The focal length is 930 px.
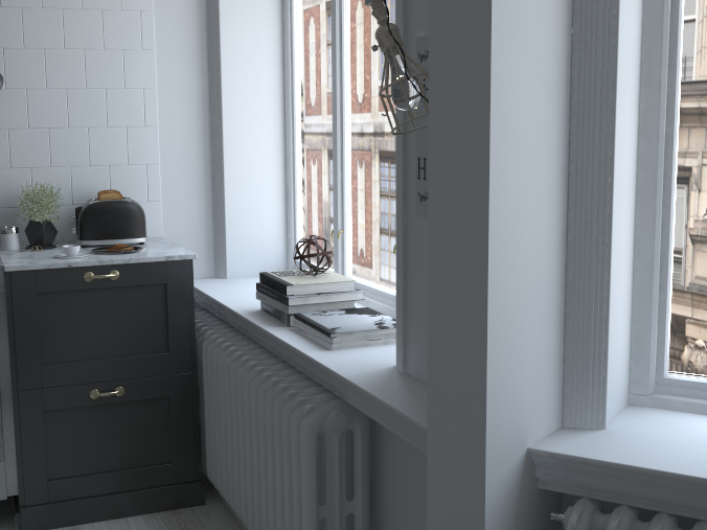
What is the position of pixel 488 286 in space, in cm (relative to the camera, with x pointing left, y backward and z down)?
(-26, -178, 4)

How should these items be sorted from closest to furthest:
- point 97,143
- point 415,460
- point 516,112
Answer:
point 516,112 < point 415,460 < point 97,143

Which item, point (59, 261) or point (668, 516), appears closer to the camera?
point (668, 516)

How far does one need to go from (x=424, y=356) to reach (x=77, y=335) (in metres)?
1.58

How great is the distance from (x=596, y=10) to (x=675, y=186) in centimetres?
48

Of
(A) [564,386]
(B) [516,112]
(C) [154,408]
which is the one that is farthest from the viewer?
(C) [154,408]

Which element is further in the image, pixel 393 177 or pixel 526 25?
pixel 393 177

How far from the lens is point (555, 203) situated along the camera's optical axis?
2004 millimetres

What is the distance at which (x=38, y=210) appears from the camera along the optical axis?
147 inches

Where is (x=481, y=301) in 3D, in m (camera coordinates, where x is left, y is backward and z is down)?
(-0.24, -1.79, 0.07)

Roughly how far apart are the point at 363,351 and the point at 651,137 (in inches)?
42.1

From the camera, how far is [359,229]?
367 cm

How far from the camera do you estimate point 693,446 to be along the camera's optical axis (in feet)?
6.55

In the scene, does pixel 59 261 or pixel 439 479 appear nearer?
pixel 439 479

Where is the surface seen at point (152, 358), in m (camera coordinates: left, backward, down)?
(0.79, -3.59, 0.36)

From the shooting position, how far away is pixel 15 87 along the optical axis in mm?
3823

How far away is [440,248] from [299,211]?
97.3 inches

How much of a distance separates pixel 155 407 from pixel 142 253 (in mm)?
611

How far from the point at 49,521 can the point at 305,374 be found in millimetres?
1295

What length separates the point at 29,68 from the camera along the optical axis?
3.84 meters

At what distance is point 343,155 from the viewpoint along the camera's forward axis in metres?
3.71

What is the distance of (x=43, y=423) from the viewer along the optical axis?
344 centimetres

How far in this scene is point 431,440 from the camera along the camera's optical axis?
74.7 inches
